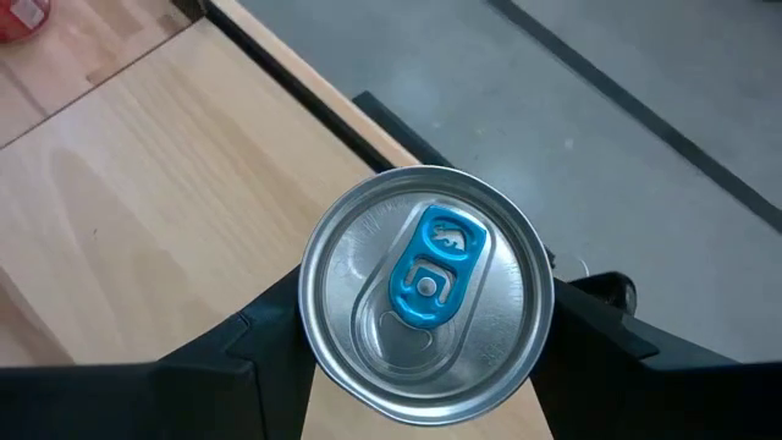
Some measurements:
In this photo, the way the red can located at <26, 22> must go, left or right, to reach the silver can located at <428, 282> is right.
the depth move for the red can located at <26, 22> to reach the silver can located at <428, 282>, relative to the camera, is closer
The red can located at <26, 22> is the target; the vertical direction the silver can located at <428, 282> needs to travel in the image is up.
